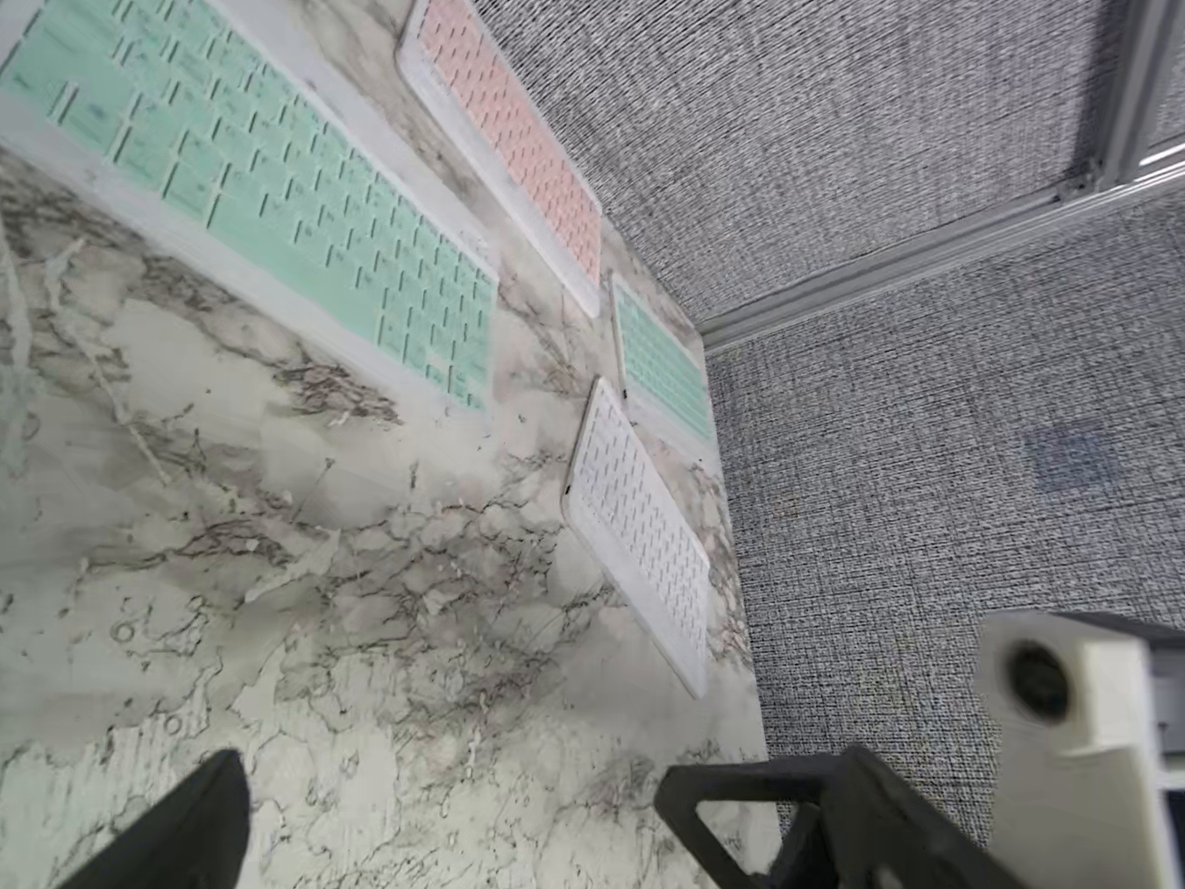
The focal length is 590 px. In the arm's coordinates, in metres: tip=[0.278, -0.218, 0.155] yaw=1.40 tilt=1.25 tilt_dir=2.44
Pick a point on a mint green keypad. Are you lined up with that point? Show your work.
Mint green keypad: pixel (128, 62)
Where the gripper would land if lowered vertically: (110, 779)
Offset right in the image: about -0.065 m (measured in the arm's xy plane; from this camera angle, the point appears right of the landing spot)
Offset up in the image: about 0.222 m
Image right, in the arm's axes = (cos(yaw), sin(yaw)) = (cos(1.40), sin(1.40)) = (0.170, 0.985)
Image up, in the arm's axes = (-sin(yaw), cos(yaw)) = (-0.985, 0.170)
Move = offset right * image right + offset up * image up = -0.065 * (0.170, 0.985) + 0.222 * (-0.985, 0.170) = (-0.230, -0.026) m
New position = tip + move = (0.278, -0.218) + (-0.230, -0.026) = (0.048, -0.244) m
Distance to move = sqrt((-0.230)^2 + (-0.026)^2) = 0.231 m
Lined up (within 0.02 m)? 0.231 >= 0.02, so no
